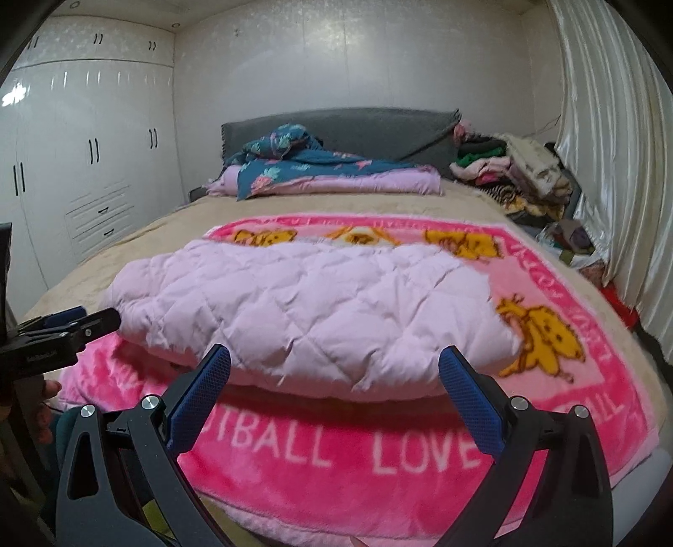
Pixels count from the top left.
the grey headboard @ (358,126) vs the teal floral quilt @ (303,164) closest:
The teal floral quilt
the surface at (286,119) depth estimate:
2.004m
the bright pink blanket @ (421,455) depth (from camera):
0.207m
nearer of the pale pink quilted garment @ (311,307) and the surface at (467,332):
The surface at (467,332)
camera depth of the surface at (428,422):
0.241m
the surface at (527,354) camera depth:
0.283m
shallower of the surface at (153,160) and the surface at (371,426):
The surface at (371,426)
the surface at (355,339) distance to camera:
0.239m
